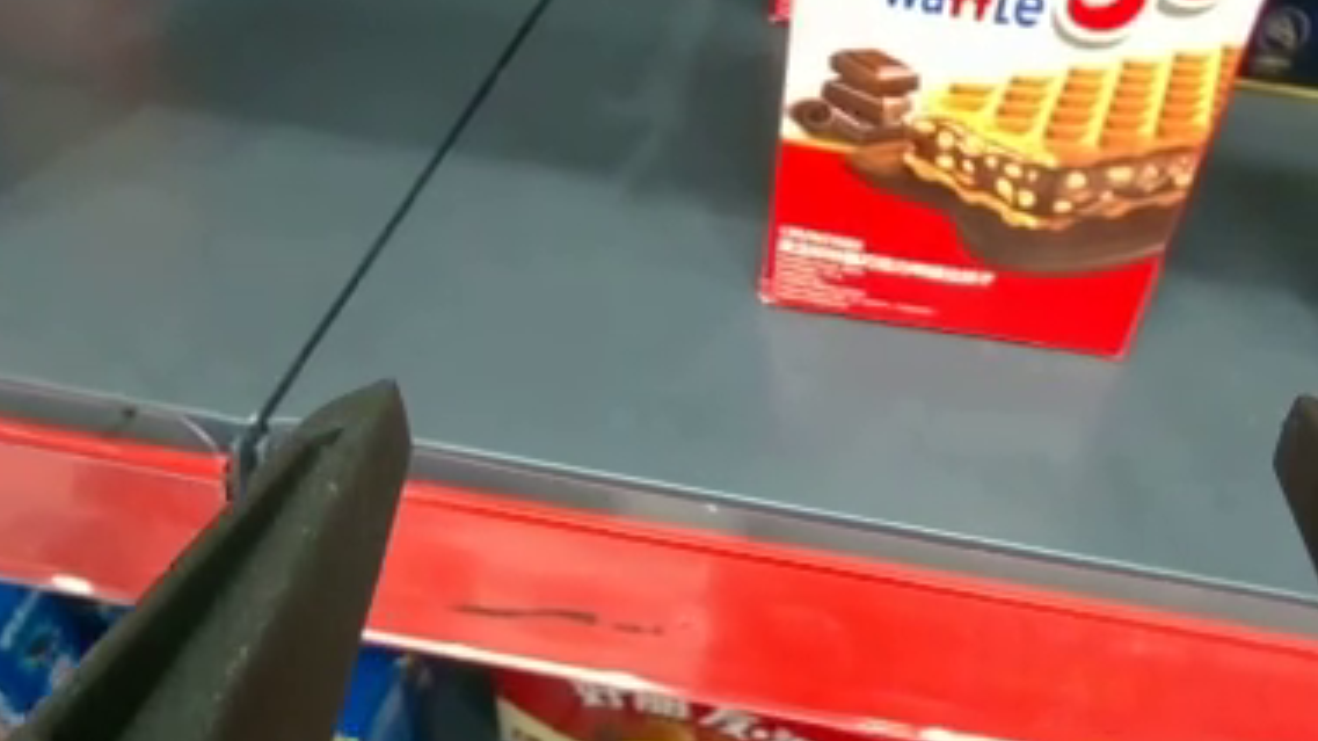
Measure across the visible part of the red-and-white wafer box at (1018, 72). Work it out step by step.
True span ≈ 10.0 cm
Edges: (789, 47), (1224, 95)
Span in pixels = √((1224 - 789)² + (95 - 47)²) = 438 px
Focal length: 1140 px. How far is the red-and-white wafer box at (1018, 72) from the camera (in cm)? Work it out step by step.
Depth = focal length · true span / span in pixels = 1140 · 10.0 / 438 = 26.0 cm
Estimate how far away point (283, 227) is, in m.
0.312
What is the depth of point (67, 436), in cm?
25.9
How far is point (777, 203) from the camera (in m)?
0.286
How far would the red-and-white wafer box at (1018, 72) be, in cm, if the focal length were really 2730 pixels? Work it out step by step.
Depth = focal length · true span / span in pixels = 2730 · 10.0 / 438 = 62.3 cm
